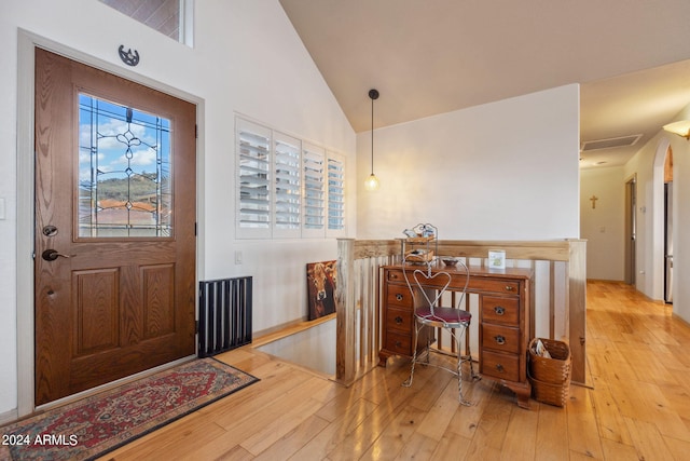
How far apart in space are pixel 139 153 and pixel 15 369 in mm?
1586

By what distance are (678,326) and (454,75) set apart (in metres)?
4.17

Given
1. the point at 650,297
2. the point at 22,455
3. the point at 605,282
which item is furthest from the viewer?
the point at 605,282

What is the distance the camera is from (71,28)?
2.02 m

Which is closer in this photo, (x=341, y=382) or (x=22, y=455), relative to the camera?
(x=22, y=455)

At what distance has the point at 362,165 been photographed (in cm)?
463

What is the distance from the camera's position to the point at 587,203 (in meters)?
7.43

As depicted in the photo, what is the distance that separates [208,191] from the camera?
2.78 metres

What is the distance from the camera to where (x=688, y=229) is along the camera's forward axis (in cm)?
383

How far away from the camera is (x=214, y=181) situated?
2.81 metres

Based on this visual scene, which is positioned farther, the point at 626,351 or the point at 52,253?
the point at 626,351

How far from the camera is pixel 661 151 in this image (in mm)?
4902

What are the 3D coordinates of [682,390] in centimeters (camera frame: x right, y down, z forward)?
(254, 120, 227)

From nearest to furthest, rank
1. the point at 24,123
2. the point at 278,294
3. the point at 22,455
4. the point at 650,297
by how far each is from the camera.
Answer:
the point at 22,455
the point at 24,123
the point at 278,294
the point at 650,297

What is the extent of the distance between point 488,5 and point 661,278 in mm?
5454

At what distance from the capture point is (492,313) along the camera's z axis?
2203mm

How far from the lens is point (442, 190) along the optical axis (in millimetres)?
3811

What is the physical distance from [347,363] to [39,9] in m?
3.13

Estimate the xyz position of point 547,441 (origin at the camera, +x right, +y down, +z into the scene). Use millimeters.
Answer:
(1147, 1193, 1711)

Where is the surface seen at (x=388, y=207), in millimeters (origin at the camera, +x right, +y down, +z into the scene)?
(627, -325, 4328)

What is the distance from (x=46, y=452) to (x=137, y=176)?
1.76m

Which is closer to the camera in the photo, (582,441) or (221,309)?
(582,441)

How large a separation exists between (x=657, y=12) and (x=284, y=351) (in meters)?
4.42
